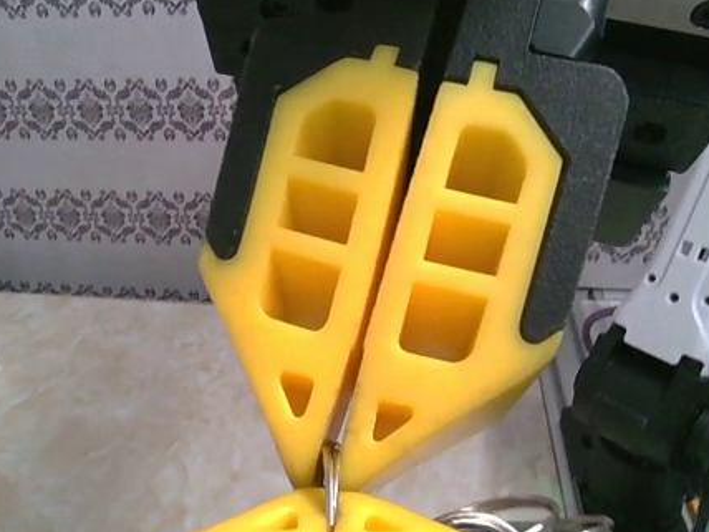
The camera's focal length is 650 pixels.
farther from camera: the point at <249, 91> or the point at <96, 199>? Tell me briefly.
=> That's the point at <96, 199>.
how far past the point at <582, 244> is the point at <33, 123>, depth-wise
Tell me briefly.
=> About 65.1 cm further away.
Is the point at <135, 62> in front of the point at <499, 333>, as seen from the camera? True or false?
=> False
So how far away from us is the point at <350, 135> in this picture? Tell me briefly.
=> 10.3 cm or so.
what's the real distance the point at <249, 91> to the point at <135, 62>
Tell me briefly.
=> Looks like 66.2 cm.
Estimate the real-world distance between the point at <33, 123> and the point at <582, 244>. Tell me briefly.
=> Best guess: 78.3 cm.
